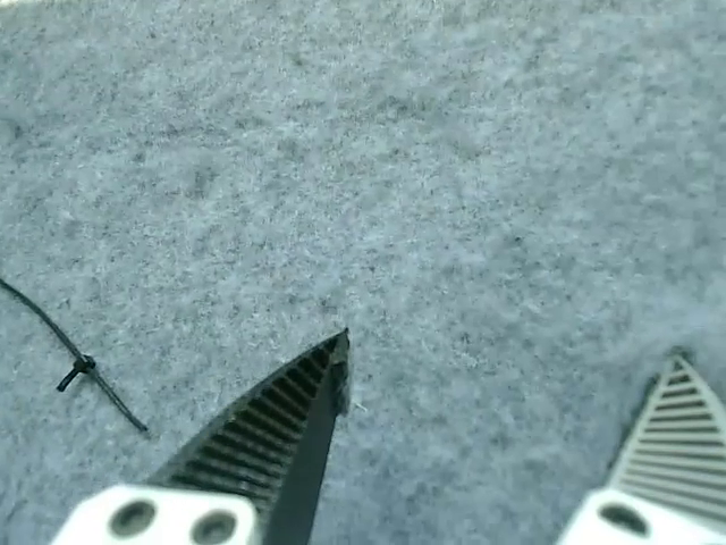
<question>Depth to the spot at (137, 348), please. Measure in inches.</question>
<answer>6.8 in</answer>
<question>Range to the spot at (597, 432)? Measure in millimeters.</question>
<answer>125 mm</answer>
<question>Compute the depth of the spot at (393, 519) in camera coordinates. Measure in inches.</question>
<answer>5.3 in</answer>
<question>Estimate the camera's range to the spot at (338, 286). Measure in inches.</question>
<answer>6.1 in</answer>
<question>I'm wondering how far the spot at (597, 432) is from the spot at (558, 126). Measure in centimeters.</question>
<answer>8.4 cm</answer>
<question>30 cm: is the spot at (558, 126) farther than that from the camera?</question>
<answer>no</answer>
